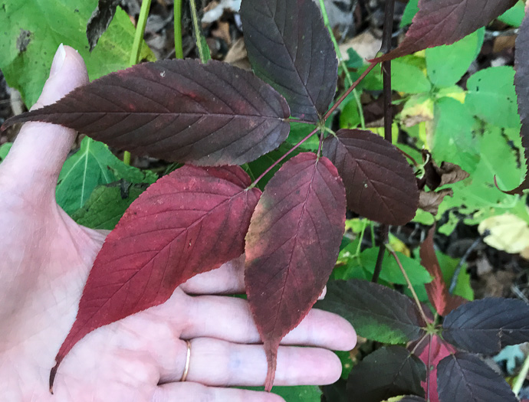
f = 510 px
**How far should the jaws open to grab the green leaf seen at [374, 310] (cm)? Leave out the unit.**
2.6

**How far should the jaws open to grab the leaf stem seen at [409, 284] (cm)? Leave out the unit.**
0.2

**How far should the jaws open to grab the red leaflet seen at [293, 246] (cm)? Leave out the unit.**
3.4

